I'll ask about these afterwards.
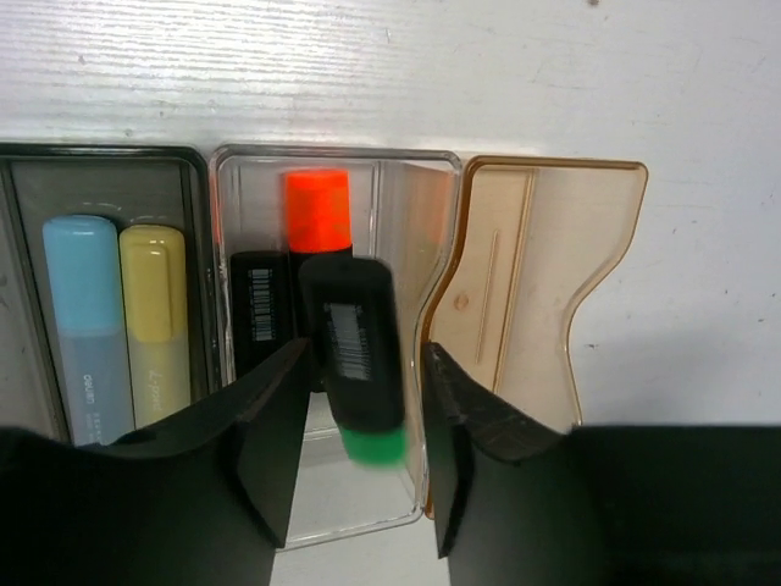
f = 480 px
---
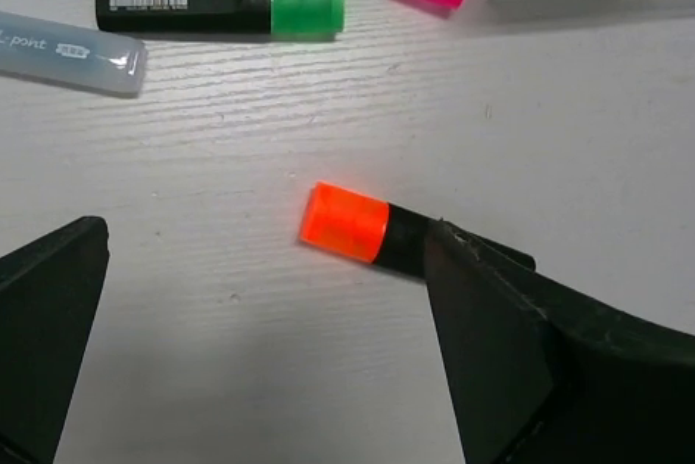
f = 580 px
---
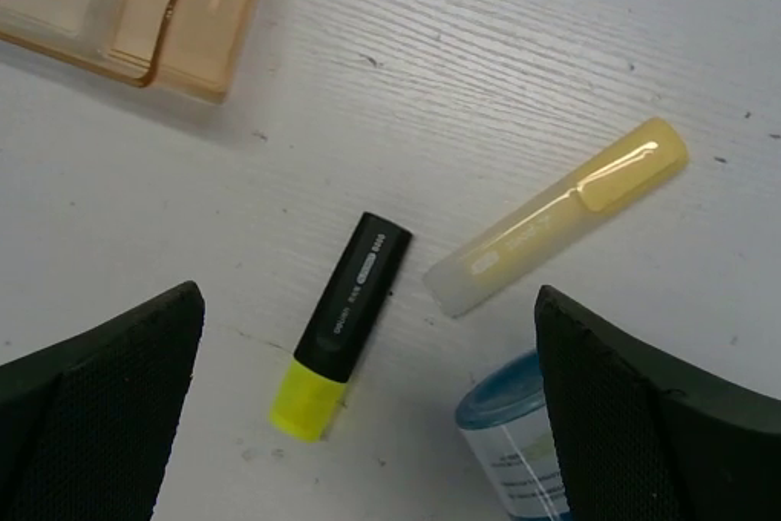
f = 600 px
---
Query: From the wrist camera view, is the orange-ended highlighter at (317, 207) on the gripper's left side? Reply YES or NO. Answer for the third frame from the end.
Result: YES
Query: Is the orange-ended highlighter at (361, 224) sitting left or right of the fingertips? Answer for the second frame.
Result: My answer: right.
